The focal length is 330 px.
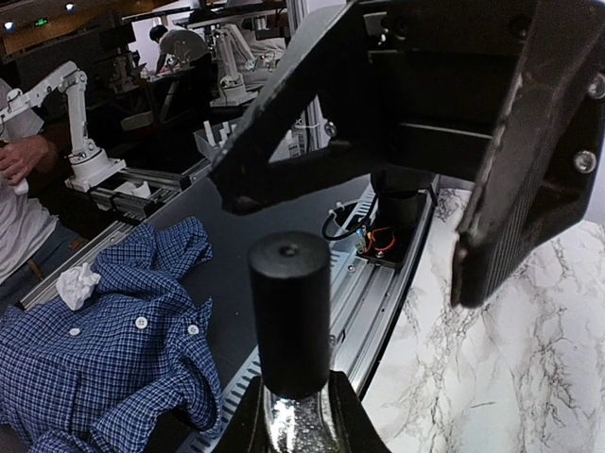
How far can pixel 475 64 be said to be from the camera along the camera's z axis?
0.084m

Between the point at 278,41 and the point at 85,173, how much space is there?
2.103ft

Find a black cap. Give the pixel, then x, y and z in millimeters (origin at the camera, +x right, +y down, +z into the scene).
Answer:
(290, 316), at (-1, 16, 56)

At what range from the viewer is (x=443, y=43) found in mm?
83

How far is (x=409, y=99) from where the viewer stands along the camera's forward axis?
0.110 metres

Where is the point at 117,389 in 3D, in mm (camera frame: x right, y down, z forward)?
(-173, 162, 260)

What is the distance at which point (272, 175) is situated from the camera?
0.087 meters

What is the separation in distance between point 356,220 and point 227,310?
0.846 ft

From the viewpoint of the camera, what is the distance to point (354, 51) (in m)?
0.099

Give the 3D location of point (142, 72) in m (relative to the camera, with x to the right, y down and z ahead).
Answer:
(-1.486, -1.486, 2.718)

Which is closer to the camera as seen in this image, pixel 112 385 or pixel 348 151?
pixel 348 151

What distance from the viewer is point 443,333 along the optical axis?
334mm

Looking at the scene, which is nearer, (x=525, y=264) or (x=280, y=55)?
(x=525, y=264)

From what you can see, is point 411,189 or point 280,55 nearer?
point 411,189

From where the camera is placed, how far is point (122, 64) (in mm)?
2508

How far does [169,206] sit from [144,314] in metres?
0.382

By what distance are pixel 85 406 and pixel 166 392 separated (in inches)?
4.10

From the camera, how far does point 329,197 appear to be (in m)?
0.603
